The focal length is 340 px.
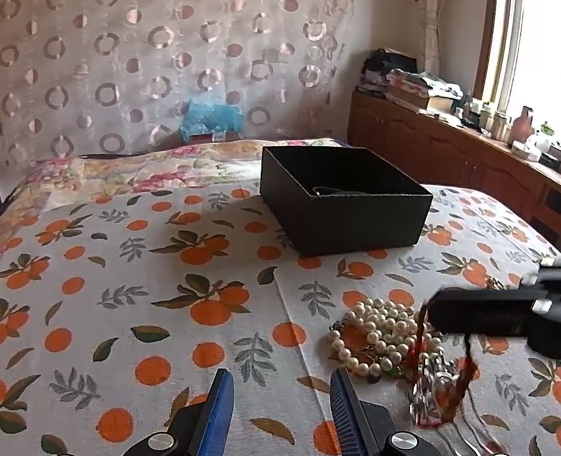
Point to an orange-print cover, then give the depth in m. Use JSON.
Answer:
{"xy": [153, 305], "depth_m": 0.216}

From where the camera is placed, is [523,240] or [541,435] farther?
[523,240]

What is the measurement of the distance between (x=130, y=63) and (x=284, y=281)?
1985mm

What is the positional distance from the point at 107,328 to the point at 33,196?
1066 mm

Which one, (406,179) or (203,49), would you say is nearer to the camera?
(406,179)

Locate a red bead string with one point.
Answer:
(415, 354)

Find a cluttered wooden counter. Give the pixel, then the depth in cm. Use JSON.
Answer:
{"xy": [491, 158], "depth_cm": 130.0}

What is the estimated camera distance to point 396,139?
6.286 ft

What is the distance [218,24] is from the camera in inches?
69.31

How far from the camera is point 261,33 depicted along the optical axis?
186.5cm

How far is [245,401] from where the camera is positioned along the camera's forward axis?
160mm

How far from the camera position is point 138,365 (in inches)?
6.80

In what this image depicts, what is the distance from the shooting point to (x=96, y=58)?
5.192 ft

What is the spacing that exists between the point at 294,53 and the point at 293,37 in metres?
0.112

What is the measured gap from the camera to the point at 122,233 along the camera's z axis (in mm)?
294

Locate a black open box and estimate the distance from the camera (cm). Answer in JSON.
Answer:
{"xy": [344, 207], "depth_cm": 26.2}

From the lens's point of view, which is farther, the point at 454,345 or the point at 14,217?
the point at 14,217

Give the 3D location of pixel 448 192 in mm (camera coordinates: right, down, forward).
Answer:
(252, -63, 464)

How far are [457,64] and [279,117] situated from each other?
48.94 inches

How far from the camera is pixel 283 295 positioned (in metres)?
0.237

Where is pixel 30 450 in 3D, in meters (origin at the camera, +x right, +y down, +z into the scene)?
(-0.136, 0.109, 0.111)
